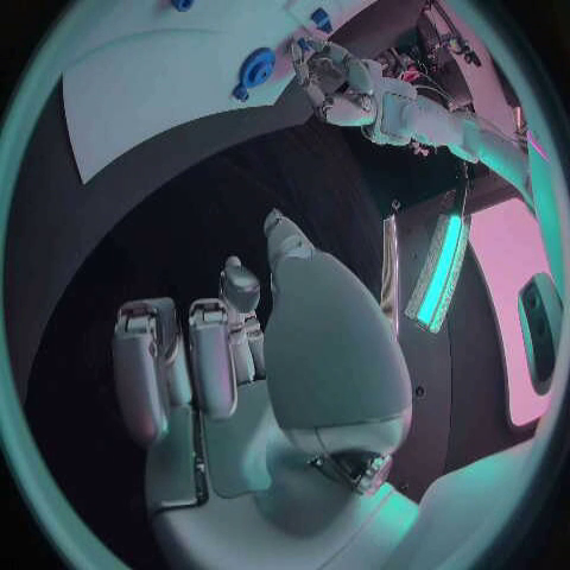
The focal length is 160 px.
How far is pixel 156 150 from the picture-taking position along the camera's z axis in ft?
0.50

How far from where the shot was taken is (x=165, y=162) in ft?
0.62

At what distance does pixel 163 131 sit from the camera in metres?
0.14

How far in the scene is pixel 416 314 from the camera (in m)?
0.42
